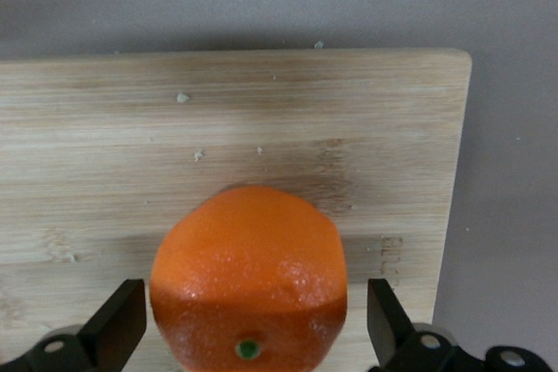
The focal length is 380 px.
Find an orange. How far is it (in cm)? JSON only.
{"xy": [249, 277], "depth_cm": 11.5}
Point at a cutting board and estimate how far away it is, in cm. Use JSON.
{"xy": [93, 152], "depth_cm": 15.3}
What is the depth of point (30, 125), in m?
0.147
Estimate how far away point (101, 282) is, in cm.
17.5
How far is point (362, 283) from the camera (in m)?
0.183
